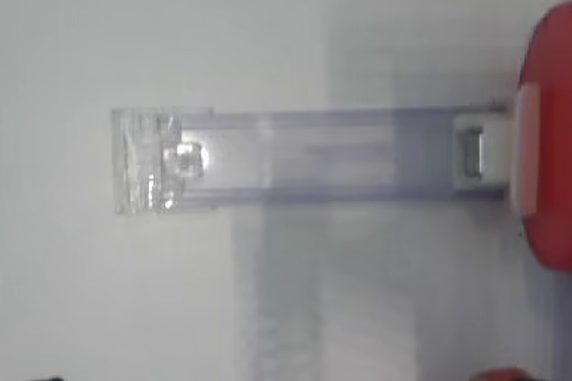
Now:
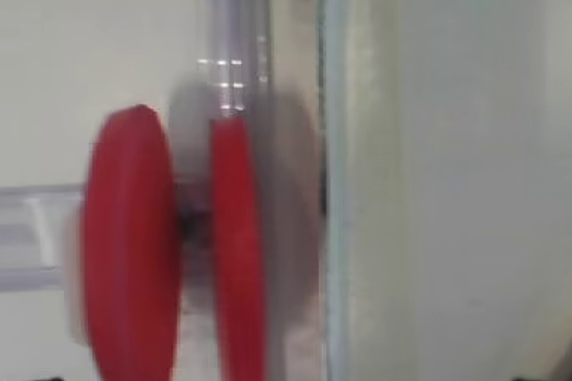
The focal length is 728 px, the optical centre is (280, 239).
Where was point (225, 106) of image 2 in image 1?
hidden
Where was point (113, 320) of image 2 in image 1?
out of view
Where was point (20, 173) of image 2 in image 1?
[383, 101]
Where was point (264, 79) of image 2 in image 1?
out of view
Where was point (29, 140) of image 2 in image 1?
[395, 73]
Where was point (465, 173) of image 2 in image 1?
out of view
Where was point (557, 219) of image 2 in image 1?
out of view
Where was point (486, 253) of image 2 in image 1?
out of view
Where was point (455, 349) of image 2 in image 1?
out of view
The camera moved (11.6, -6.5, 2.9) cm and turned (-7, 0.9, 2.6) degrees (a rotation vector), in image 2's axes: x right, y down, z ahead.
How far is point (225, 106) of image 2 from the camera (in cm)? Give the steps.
Match in image 1: hidden, so can't triangulate
Depth by eye ≈ 23.2 cm
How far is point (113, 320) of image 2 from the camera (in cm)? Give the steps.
Match in image 1: out of view, so can't triangulate
Depth by eye ≈ 15.9 cm
